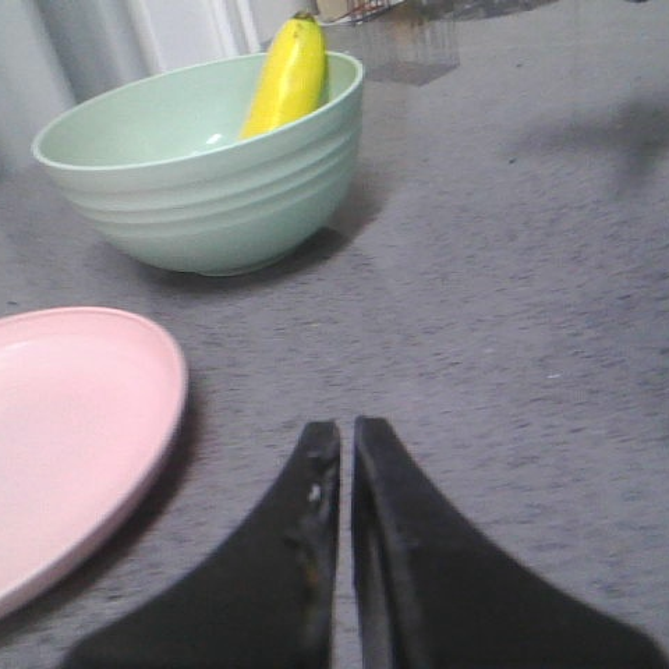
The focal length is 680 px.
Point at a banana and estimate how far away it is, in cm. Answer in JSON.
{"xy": [294, 68], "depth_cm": 43.0}
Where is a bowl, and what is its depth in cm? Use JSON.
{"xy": [215, 215], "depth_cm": 34.7}
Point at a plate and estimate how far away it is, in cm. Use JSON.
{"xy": [38, 417], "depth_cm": 33.2}
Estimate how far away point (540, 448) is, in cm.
26.9
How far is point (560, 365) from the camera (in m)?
0.307
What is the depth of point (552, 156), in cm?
49.7
